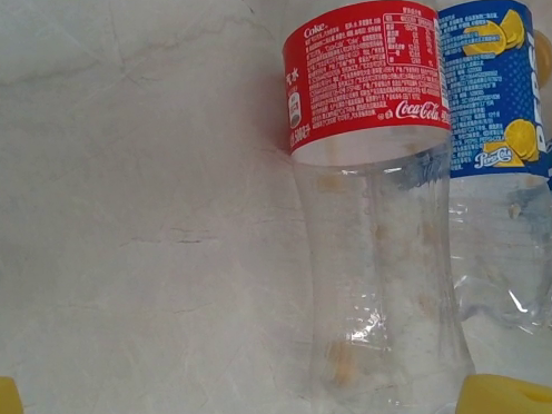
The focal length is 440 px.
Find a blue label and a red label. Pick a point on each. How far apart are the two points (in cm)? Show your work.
Blue label: at (488, 35), depth ≈ 18.8 cm
Red label: at (364, 68), depth ≈ 15.8 cm
Offset across the image ≈ 6.8 cm
Depth offset = 18.8 - 15.8 = 3.0 cm
Distance = √(offset across the image² + depth offset²) = √(6.8² + 3.0²) = 7.4 cm
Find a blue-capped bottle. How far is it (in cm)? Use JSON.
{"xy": [502, 213], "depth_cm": 20.6}
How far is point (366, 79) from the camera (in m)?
0.16
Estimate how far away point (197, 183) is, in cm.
17.8
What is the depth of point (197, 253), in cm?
17.6
